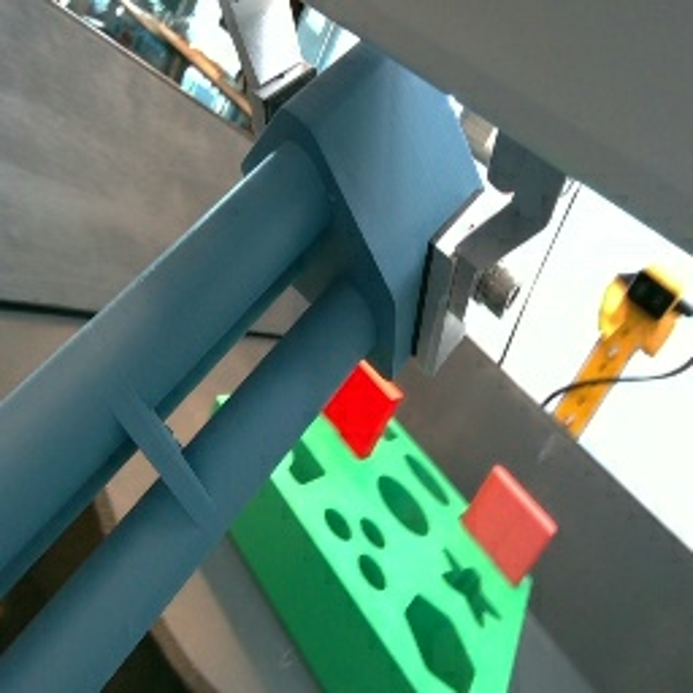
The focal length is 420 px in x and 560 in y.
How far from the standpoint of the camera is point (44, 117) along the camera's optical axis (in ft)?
1.132

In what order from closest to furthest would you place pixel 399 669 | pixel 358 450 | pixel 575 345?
1. pixel 399 669
2. pixel 358 450
3. pixel 575 345

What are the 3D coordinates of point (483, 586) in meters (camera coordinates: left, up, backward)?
(-0.117, -0.146, -0.340)

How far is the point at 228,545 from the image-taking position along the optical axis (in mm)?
285

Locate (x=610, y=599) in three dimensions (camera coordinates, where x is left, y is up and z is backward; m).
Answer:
(-0.288, -0.201, -0.443)

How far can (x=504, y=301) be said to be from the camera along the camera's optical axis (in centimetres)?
10.9

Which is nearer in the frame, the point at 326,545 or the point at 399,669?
the point at 399,669

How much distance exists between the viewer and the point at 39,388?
0.083m

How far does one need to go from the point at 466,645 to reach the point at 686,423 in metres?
1.789

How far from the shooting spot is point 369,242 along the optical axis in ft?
0.352

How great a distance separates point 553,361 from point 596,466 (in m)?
1.300

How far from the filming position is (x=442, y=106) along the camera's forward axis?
0.116m

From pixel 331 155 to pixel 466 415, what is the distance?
1.542 ft

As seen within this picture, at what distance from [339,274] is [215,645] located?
0.189 meters

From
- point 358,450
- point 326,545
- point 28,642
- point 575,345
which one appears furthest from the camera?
point 575,345

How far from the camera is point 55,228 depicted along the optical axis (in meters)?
0.340

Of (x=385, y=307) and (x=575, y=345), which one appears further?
(x=575, y=345)

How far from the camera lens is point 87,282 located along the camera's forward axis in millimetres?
357

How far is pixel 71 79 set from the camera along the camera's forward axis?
14.57 inches

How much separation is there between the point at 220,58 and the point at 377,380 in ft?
11.202

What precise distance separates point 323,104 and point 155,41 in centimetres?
355.1

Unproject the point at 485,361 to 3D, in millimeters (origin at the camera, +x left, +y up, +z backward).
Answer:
(-186, -14, -532)
